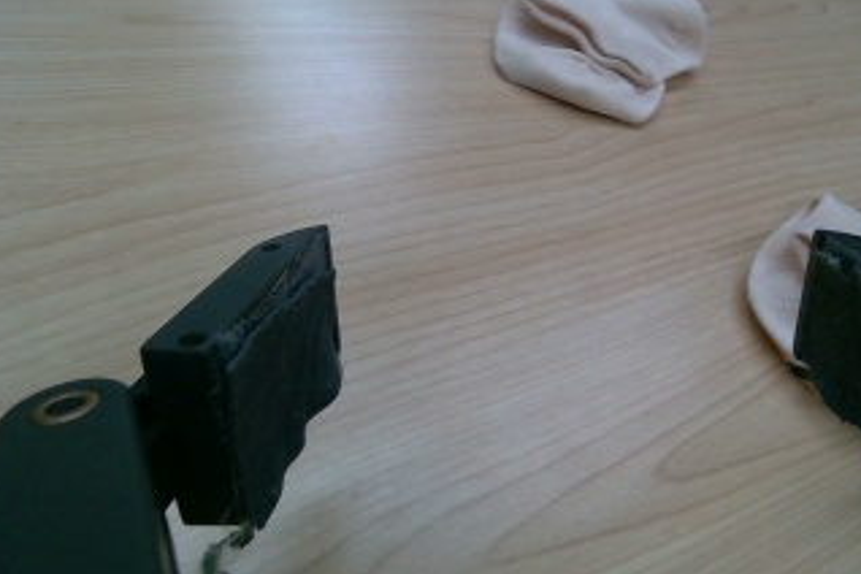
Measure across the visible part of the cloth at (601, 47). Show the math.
Actual size ≈ 10.3 cm
Opposite edges: (496, 32), (699, 62)
Apparent size = √((699 − 496)² + (62 − 32)²) = 205 px
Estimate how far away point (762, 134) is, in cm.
27.6
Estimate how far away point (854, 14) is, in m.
0.417
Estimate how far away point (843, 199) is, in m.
0.257
